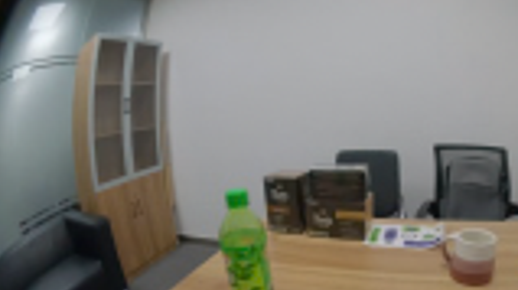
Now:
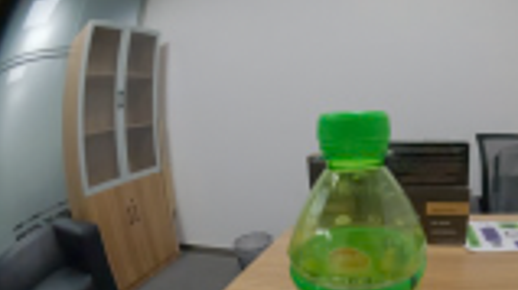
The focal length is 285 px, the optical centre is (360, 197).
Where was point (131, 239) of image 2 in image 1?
[135, 230]
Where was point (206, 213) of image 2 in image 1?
[203, 208]
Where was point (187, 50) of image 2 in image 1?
[186, 60]
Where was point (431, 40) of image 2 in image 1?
[403, 57]
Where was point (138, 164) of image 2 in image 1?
[141, 164]
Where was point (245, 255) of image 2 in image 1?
hidden
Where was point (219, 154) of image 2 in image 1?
[215, 156]
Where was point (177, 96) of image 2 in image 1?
[177, 101]
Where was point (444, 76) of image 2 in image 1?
[414, 90]
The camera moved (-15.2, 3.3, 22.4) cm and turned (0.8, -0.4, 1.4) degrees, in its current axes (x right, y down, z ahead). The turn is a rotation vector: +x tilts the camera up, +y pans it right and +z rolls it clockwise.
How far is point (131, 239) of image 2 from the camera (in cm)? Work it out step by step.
In image 1: (135, 230)
Lens distortion: too large to triangulate
Depth ≈ 153.6 cm
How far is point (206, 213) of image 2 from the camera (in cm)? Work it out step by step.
In image 1: (203, 208)
Lens distortion: too large to triangulate
Depth ≈ 201.4 cm
